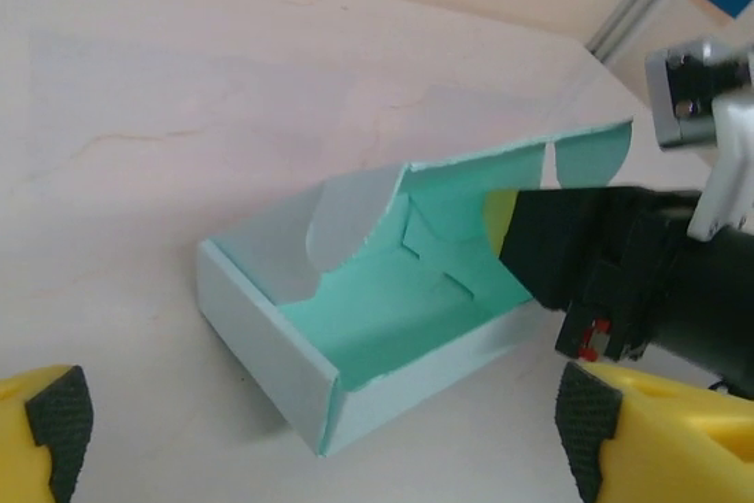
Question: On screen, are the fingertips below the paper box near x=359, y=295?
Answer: Yes.

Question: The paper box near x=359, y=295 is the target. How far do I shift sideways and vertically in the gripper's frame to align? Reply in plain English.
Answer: Move the gripper 0.022 m right and 0.116 m down.

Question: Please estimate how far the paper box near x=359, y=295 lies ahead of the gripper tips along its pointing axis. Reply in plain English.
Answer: The paper box near x=359, y=295: 0.184 m.

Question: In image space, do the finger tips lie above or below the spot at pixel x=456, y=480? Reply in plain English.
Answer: The finger tips appear above the spot at pixel x=456, y=480 in the frame.

